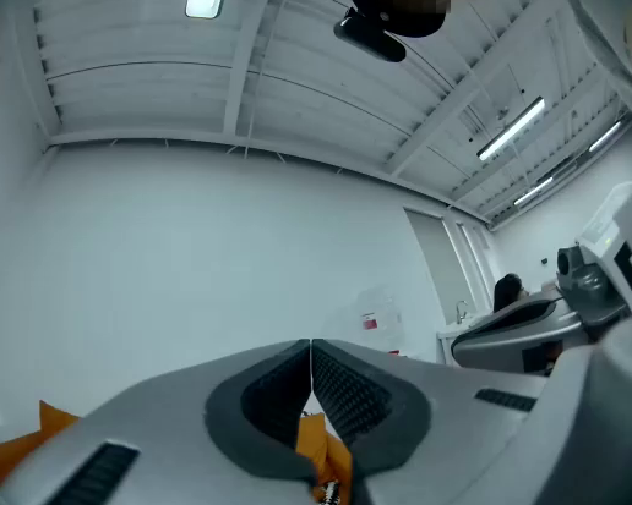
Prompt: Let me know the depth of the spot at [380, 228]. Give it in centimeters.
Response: 174.6 cm

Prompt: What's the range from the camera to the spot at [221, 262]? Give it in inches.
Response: 39.4 in

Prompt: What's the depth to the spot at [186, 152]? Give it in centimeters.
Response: 118.3 cm

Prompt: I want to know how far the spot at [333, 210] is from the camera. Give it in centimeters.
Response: 156.6 cm

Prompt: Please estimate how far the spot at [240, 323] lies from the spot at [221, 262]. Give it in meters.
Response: 0.368 m

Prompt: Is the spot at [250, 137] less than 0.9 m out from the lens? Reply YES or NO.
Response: NO

